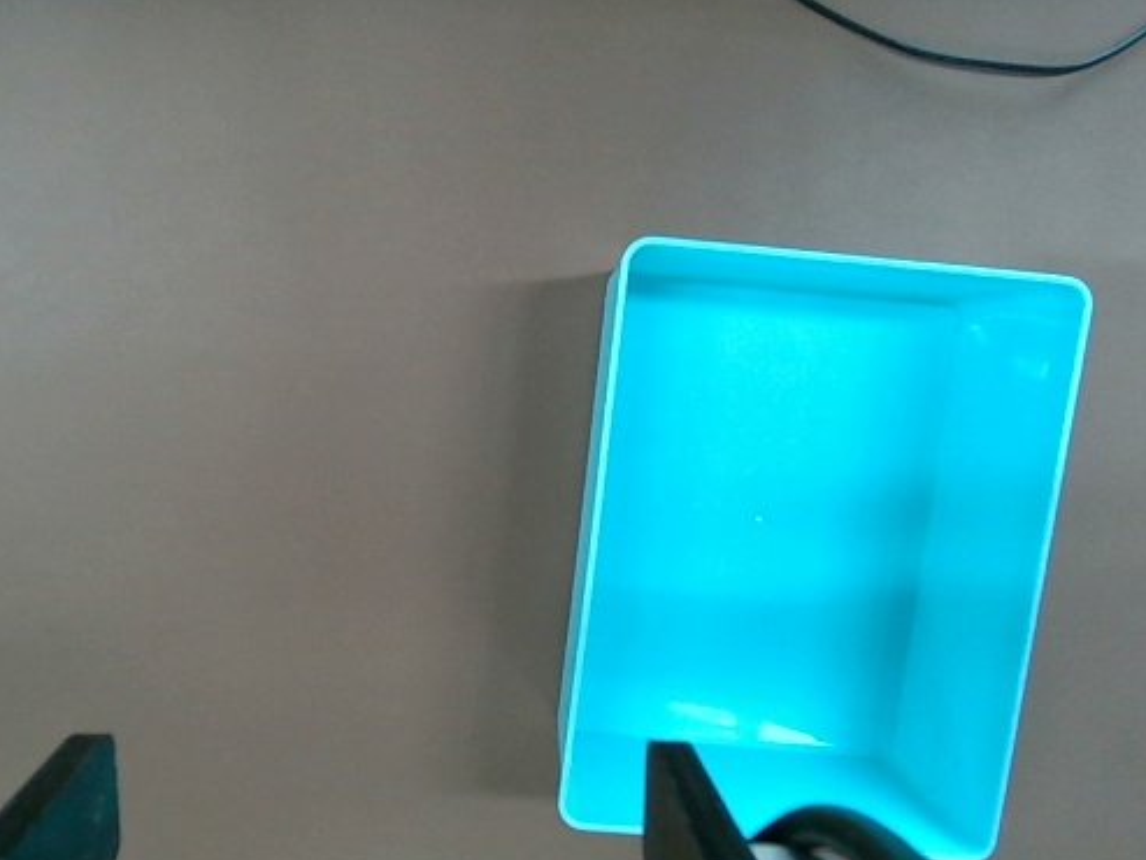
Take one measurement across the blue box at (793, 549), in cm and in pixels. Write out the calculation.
True size: about 23.9 cm
Edge pixels: (581, 525), (1043, 578)
Apparent size = sqrt((1043 - 581)^2 + (578 - 525)^2) = 465 px
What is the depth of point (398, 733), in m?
0.586
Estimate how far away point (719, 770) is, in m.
0.561
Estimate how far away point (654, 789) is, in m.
0.138
